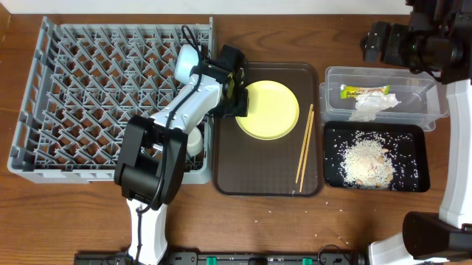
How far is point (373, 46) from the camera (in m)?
0.577
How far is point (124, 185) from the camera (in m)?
0.531
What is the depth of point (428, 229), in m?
0.442
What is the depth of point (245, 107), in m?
0.830
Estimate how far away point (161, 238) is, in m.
0.674
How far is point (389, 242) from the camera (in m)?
0.607
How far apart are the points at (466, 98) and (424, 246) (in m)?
0.201
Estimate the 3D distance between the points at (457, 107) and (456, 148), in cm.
5.2
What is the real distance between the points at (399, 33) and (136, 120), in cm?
44.8
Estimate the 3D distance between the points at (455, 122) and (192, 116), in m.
0.382
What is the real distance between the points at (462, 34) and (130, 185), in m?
0.498
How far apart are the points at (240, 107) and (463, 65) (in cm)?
50.6
